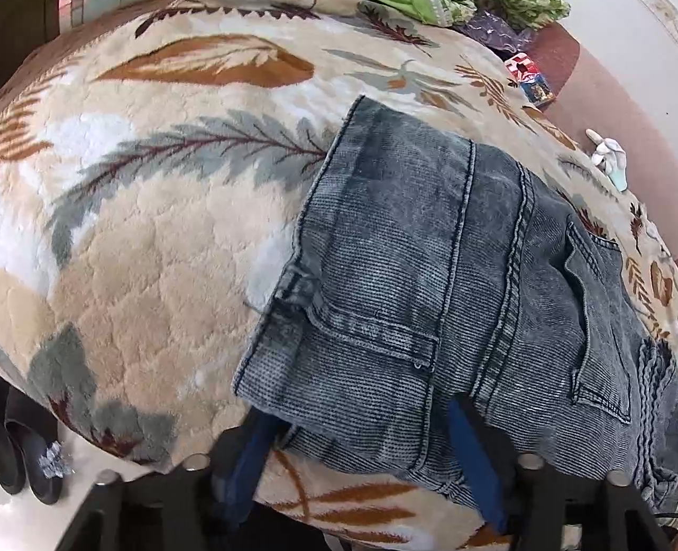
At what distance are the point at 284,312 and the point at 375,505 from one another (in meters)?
0.096

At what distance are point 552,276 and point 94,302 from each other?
0.221 meters

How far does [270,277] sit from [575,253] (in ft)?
0.595

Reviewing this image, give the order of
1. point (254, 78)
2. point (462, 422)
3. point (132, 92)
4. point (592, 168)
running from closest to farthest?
point (462, 422), point (132, 92), point (254, 78), point (592, 168)

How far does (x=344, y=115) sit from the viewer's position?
204 millimetres

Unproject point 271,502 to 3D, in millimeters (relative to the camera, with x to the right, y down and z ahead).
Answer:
(-31, 94, 110)

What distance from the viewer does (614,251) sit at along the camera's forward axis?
0.228 m

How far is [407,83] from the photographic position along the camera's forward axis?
0.284 meters

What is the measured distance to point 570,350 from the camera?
12.6 cm

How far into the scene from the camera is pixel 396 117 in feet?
0.526

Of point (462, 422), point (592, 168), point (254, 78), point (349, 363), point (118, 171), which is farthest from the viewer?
point (592, 168)

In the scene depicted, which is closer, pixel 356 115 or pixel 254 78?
pixel 356 115

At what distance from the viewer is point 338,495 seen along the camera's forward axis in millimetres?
115

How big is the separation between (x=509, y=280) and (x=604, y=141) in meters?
0.681

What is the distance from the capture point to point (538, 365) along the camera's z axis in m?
0.120

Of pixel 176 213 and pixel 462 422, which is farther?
pixel 176 213

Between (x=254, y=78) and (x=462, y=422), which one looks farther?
(x=254, y=78)

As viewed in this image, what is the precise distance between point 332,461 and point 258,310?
0.066 meters

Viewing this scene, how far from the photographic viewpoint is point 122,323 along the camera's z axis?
109 millimetres

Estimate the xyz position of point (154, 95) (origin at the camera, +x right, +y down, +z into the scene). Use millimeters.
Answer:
(-118, -119, 160)

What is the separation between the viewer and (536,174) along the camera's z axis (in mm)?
299

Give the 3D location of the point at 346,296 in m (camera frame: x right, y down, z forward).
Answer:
(0.003, 0.008, 0.120)

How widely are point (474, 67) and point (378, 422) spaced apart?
53.6 centimetres
